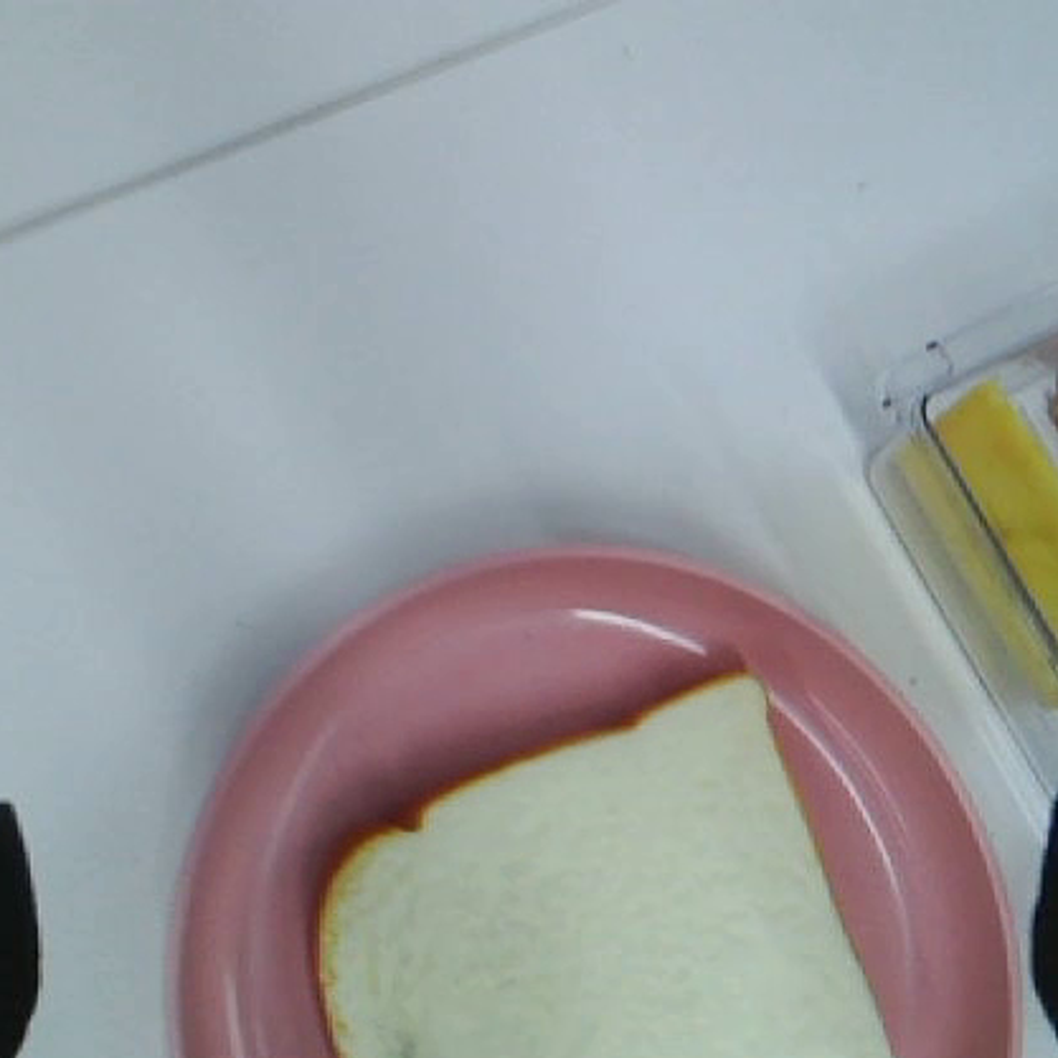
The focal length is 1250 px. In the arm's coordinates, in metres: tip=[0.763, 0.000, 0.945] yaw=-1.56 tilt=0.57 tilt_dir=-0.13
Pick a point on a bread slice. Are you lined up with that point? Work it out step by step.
Bread slice: at (587, 970)
Spot straight below the gripper: (446, 833)
Error right in the image ≈ 0.036 m
Error up in the image ≈ -0.032 m
Image right, in the arm's axes = (cos(yaw), sin(yaw)) = (cos(-1.56), sin(-1.56)) = (0.011, -1.000)
Image up, in the arm's axes = (-sin(yaw), cos(yaw)) = (1.000, 0.011)
Move = error right · image right + error up · image up = 0.036 · (0.011, -1.000) + (-0.032) · (1.000, 0.011) = (-0.032, -0.036) m
Target = tip + move = (0.763, 0.000) + (-0.032, -0.036) = (0.731, -0.036) m
Length of the move = √((-0.032)² + (-0.036)²) = 0.048 m
Lined up (within 0.02 m)? 0.048 ≥ 0.02, so no
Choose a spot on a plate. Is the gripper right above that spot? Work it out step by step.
Plate: at (516, 653)
Spot straight below the gripper: (446, 833)
Error right in the image ≈ 0.019 m
Error up in the image ≈ 0.048 m
Image right, in the arm's axes = (cos(yaw), sin(yaw)) = (cos(-1.56), sin(-1.56)) = (0.011, -1.000)
Image up, in the arm's axes = (-sin(yaw), cos(yaw)) = (1.000, 0.011)
Move = error right · image right + error up · image up = 0.019 · (0.011, -1.000) + 0.048 · (1.000, 0.011) = (0.048, -0.018) m
Target = tip + move = (0.763, 0.000) + (0.048, -0.018) = (0.811, -0.018) m
Length of the move = √(0.048² + (-0.018)²) = 0.051 m
Lined up (within 0.02 m)? 0.051 ≥ 0.02, so no
